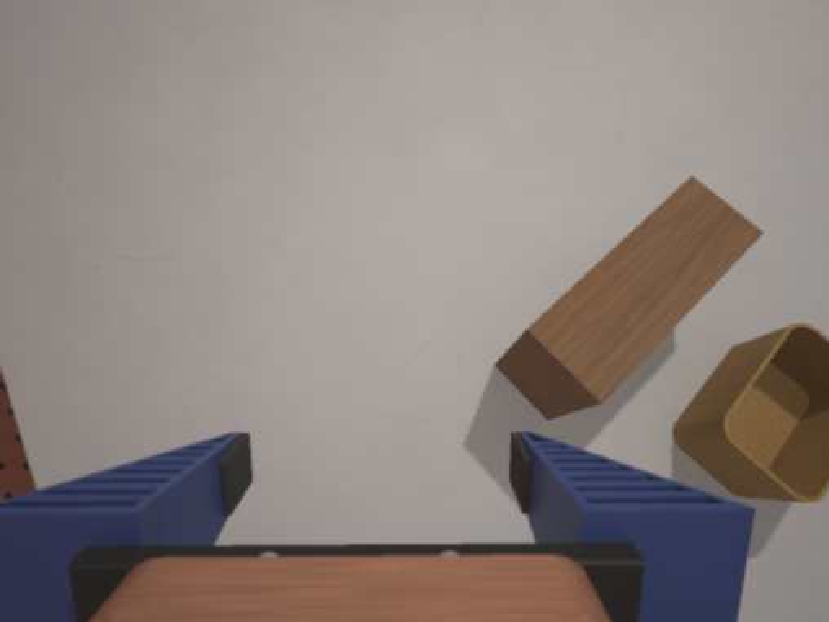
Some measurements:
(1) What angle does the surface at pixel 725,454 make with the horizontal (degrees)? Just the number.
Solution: 90
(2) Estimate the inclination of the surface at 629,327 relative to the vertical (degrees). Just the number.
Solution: 90
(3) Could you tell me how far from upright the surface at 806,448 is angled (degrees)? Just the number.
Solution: 0
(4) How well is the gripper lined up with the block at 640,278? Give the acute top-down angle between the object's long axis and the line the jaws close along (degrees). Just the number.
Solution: 42
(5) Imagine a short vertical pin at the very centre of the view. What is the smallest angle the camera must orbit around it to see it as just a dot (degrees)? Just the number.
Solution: 20
